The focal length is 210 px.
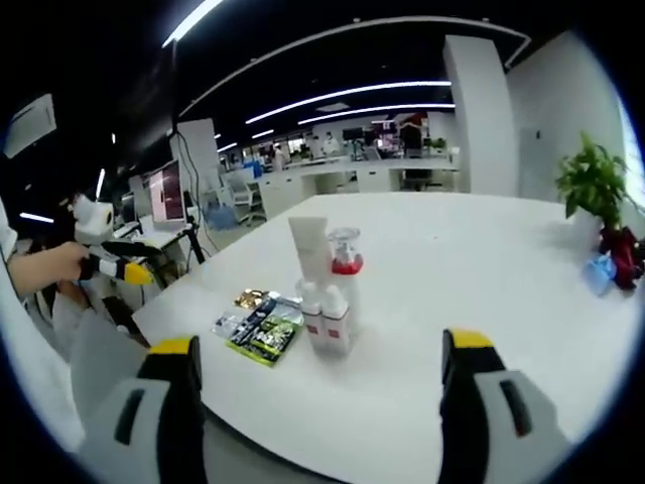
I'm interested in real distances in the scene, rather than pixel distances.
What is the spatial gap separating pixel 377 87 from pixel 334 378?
4982 millimetres

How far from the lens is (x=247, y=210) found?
361.9cm

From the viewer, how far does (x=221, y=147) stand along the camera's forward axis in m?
4.848

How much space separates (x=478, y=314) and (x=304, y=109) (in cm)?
563.5

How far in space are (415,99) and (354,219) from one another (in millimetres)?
5166

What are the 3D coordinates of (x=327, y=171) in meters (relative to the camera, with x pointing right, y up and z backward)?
(0.084, 0.914, -2.699)

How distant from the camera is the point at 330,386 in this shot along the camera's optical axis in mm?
229

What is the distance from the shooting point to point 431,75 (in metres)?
2.826

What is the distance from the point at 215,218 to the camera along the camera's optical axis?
135.86 inches

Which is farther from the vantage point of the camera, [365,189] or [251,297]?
[365,189]

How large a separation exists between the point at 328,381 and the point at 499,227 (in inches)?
27.38

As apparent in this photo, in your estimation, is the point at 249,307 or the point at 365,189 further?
the point at 365,189

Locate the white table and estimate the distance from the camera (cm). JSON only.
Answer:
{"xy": [473, 291], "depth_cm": 32.2}

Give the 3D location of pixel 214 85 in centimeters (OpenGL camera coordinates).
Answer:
(-184.8, 270.5, -257.4)

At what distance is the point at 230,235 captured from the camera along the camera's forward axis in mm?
3138

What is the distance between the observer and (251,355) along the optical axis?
0.290 meters

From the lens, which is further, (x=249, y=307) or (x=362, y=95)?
(x=362, y=95)

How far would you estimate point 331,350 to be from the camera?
0.277 meters
